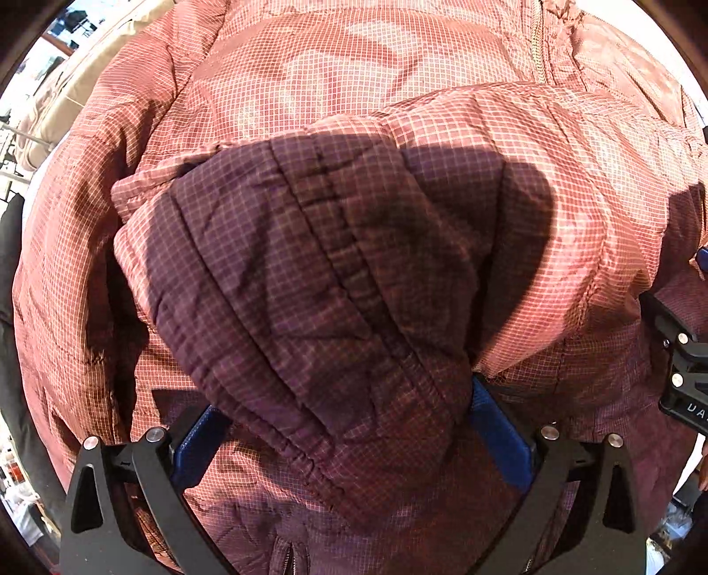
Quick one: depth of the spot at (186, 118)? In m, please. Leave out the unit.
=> 0.116
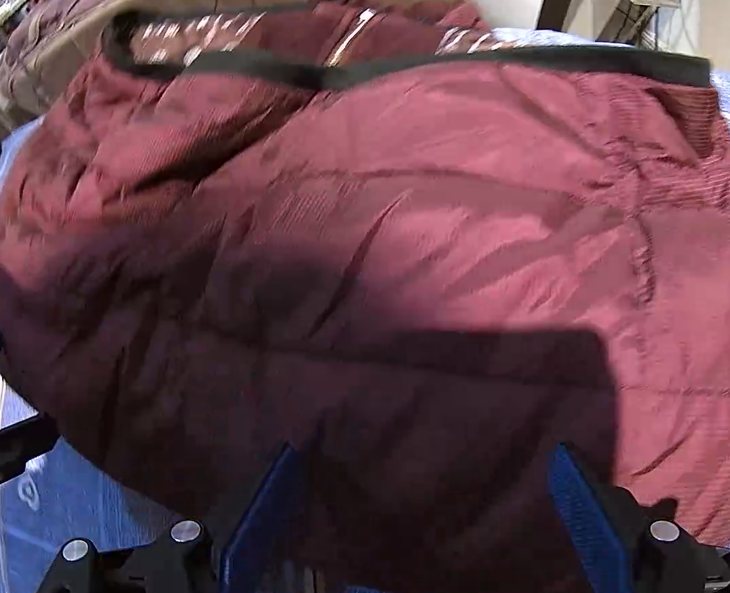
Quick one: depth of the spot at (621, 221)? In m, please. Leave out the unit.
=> 0.153
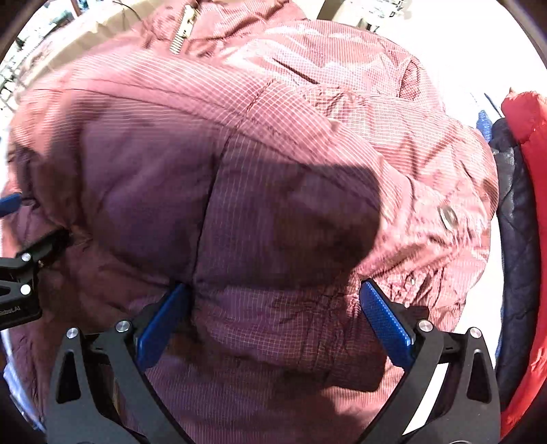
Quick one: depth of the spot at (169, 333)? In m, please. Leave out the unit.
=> 0.081
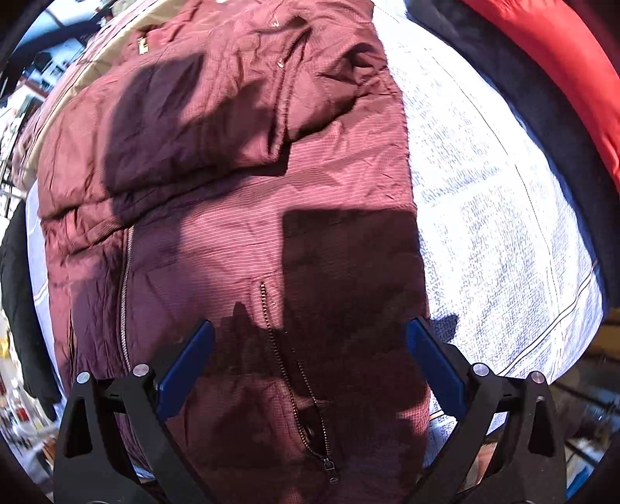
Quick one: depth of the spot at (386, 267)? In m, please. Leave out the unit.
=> 0.153
